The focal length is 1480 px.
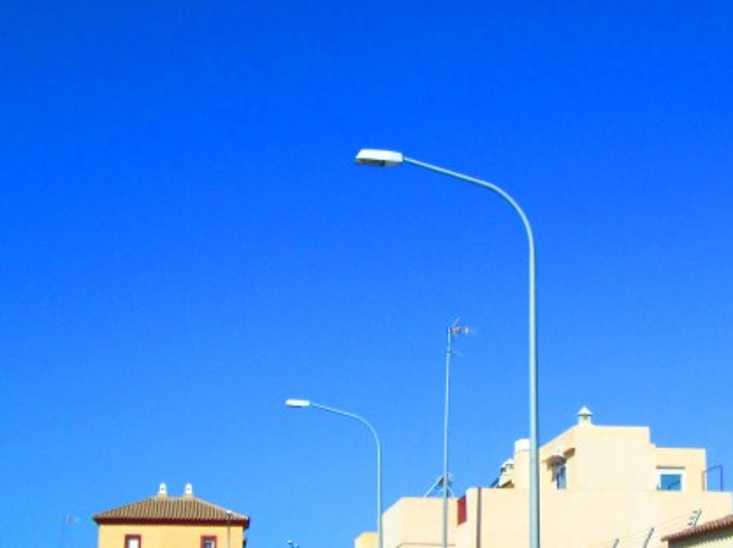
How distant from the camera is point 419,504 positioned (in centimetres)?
6292

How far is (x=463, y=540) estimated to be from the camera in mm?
57547

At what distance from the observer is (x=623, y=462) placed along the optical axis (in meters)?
55.7

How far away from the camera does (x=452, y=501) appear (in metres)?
62.4

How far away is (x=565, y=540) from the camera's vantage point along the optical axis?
5464 cm
